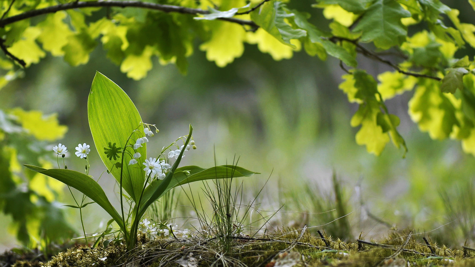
[request] What is the real-world size of the broad green leaf seen at (116, 130) at its longest, in inches?
[reply] 5.3
[request] Not the length, the width: how wide is the broad green leaf seen at (116, 130), in inches?
[reply] 2.0
[request] Would you mind estimating how wide the dark brown branch seen at (381, 60) is, in inches?
[reply] 0.2
[request] What's the as-the-crow-flies distance from the lily of the valley plant seen at (131, 157) to the dark brown branch seen at (381, 60), in inches?
[reply] 12.3
